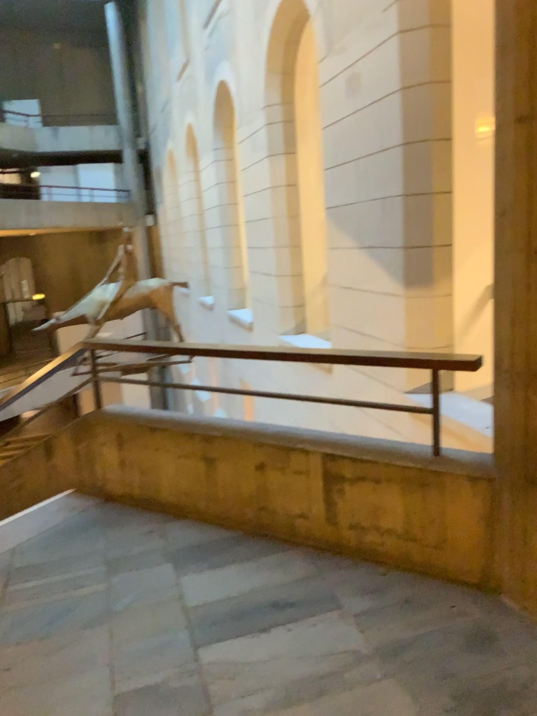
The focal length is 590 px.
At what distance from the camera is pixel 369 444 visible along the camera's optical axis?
2.71m

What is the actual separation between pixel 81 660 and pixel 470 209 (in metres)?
4.12

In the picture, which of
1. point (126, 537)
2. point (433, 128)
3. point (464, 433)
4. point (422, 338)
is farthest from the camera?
point (422, 338)

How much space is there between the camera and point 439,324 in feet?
15.6

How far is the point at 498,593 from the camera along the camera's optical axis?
7.79 feet

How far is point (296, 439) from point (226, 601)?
807 mm

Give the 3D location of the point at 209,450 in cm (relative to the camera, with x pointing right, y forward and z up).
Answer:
(-31, 316, -53)

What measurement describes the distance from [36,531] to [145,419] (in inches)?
32.5

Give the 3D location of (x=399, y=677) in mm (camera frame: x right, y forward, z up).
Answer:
(442, 1976, -1088)

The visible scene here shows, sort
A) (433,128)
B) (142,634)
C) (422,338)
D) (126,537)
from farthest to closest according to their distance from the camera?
(422,338) > (433,128) > (126,537) > (142,634)

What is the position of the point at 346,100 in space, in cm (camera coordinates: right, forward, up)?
(67, 496, 209)

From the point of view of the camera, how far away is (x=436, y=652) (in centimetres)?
208

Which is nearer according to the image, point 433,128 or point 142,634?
point 142,634

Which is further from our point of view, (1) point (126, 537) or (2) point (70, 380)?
(2) point (70, 380)

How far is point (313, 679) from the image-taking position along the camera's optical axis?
2000 millimetres

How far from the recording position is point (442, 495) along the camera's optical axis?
2.48 metres

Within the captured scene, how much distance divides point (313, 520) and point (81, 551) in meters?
1.18

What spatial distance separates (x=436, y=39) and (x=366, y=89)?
0.64m

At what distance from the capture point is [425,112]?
4.39m

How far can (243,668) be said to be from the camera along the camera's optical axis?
6.84ft

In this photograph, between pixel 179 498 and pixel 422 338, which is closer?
pixel 179 498

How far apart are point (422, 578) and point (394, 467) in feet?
1.57

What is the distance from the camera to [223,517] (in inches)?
124
